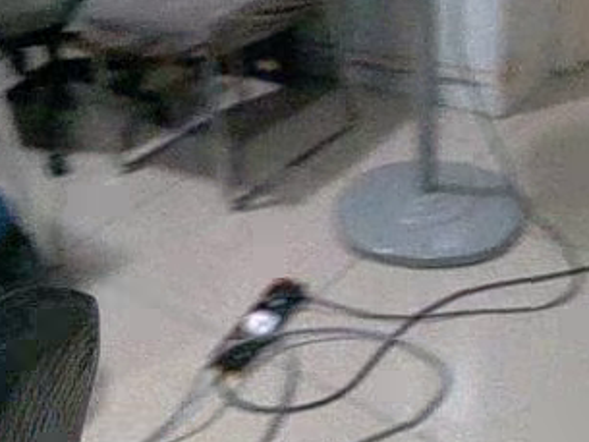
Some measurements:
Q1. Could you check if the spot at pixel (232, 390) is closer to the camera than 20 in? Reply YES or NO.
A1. NO

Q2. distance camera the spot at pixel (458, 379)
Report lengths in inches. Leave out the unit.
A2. 44.7

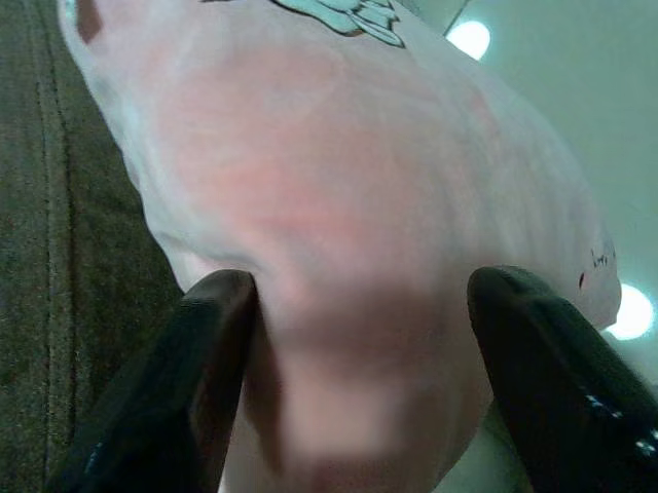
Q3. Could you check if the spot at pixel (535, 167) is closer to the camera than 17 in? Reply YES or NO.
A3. YES

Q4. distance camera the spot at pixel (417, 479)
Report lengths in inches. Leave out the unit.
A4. 3.8

